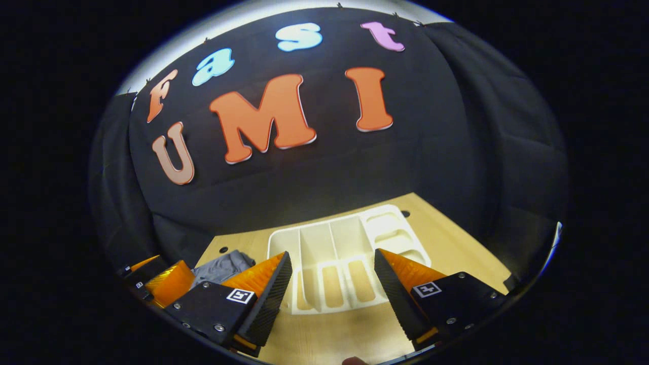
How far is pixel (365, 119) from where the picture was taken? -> 55.5 cm
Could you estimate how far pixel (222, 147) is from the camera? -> 52.5 cm
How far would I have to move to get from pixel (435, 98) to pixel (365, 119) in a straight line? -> 41.9 cm
